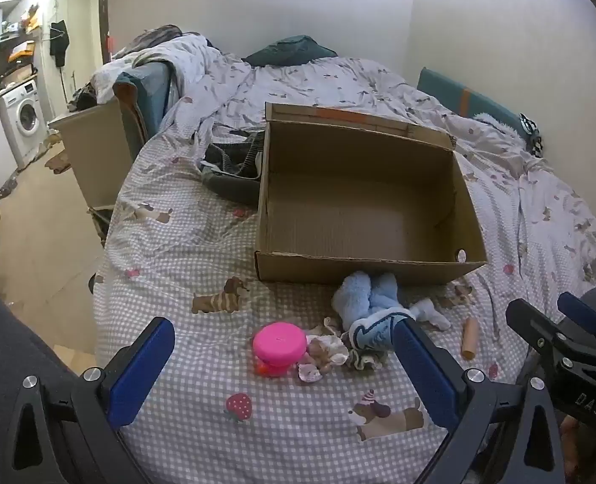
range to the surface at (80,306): 72.6cm
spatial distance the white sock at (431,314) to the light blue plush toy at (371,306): 8.8cm
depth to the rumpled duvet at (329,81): 111.7cm
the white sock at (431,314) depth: 27.2cm
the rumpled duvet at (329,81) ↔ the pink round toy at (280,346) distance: 128.2cm
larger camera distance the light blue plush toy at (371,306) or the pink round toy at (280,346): the light blue plush toy
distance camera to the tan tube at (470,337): 24.8cm
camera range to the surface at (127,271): 29.3cm
